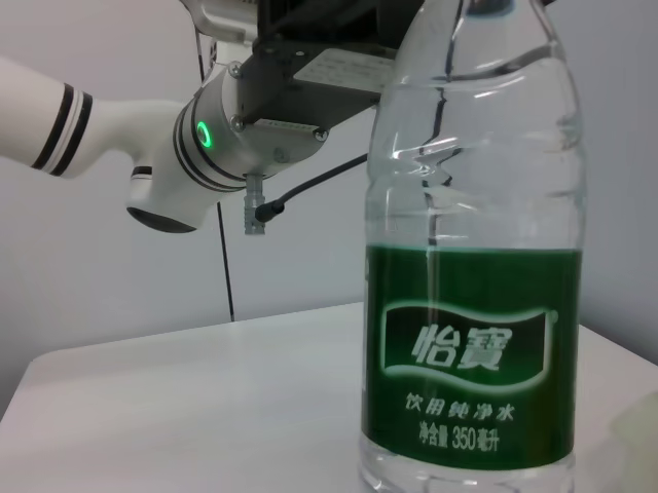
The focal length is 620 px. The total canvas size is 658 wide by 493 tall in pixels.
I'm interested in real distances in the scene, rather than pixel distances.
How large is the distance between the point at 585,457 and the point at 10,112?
42.6 centimetres

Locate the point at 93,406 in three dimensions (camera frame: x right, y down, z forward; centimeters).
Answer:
(-22.0, 14.3, 57.0)

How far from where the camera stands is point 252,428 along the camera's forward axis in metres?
0.514

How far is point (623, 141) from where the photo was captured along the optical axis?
0.650 metres

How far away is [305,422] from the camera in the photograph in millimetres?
518

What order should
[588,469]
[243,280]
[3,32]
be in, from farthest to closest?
[243,280]
[3,32]
[588,469]

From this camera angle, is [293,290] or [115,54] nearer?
[115,54]

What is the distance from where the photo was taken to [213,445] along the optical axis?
19.41 inches

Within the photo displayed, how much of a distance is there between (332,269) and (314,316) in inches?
2.69

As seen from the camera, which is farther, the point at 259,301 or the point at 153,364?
the point at 259,301

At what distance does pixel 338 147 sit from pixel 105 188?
26.9 cm

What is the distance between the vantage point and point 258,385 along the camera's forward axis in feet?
1.929

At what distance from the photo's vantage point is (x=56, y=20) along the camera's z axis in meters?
0.642

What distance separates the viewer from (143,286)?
28.33 inches

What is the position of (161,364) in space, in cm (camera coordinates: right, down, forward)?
(-18.0, 12.0, 64.7)

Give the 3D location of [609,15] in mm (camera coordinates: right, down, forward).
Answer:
(283, -241, 651)

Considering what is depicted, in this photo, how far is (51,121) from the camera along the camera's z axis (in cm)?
32.2

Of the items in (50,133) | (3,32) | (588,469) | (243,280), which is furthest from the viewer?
(243,280)

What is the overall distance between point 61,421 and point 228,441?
16.0 centimetres

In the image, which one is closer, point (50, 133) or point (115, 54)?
point (50, 133)

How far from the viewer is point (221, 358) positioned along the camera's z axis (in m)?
0.650

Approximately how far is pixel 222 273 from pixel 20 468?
0.318m

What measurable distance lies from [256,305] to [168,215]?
1.361 ft
